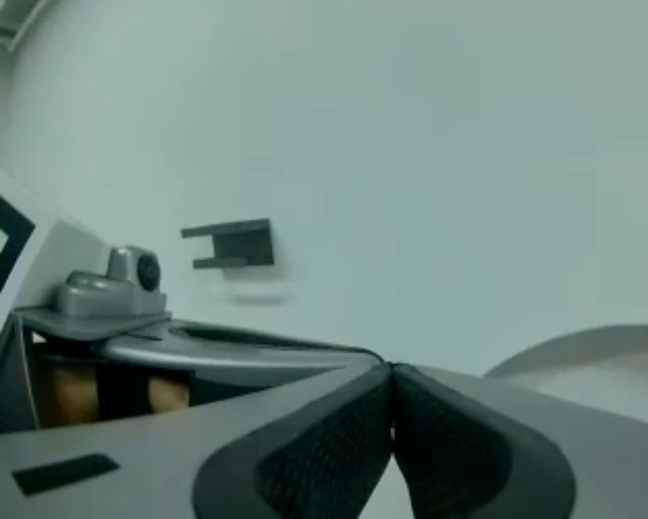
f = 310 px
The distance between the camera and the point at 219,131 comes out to 0.698 meters.
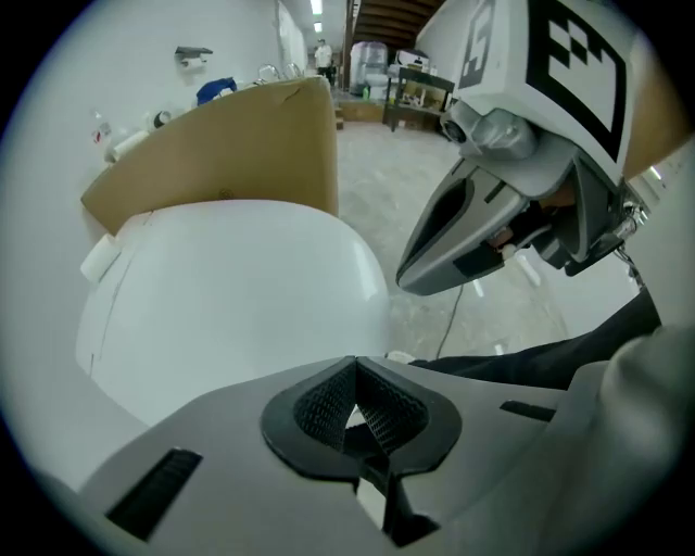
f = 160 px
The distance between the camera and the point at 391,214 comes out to 0.977 meters.
